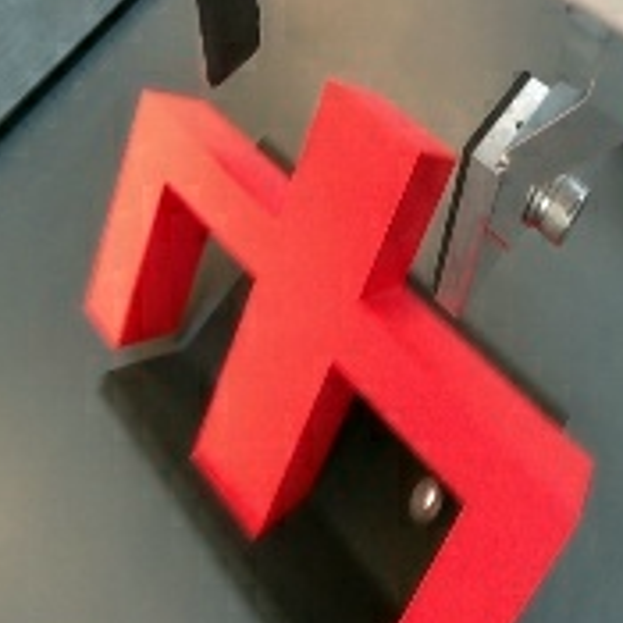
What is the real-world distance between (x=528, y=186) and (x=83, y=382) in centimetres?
19.0

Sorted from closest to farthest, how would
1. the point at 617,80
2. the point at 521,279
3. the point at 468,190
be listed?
1. the point at 617,80
2. the point at 468,190
3. the point at 521,279

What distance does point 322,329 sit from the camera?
0.153m

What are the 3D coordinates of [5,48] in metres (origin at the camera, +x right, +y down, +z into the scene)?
(-0.154, -0.100, 0.271)

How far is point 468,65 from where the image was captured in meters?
0.257

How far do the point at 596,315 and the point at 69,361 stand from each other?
0.213 meters

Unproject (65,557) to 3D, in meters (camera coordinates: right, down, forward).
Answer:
(-0.092, 0.069, 0.210)

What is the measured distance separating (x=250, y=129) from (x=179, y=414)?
0.381 feet

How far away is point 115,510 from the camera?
21.3 cm

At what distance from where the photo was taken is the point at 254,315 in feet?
0.541

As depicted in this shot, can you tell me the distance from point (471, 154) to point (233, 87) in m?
0.186

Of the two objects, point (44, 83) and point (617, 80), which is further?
point (44, 83)

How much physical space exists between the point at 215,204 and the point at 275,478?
0.065 meters

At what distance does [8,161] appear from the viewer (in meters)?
0.275

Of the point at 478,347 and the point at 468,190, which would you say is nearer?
the point at 468,190

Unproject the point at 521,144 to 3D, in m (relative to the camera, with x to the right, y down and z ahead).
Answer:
(0.039, -0.023, 0.102)

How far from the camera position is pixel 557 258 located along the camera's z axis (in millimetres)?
221

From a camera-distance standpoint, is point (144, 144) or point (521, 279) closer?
point (144, 144)

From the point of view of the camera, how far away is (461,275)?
5.19 inches

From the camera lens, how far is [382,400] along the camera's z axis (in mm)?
145

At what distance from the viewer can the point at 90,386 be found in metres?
0.231

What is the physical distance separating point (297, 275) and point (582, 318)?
121mm

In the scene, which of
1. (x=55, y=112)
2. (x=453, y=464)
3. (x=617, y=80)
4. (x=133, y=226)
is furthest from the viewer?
(x=55, y=112)
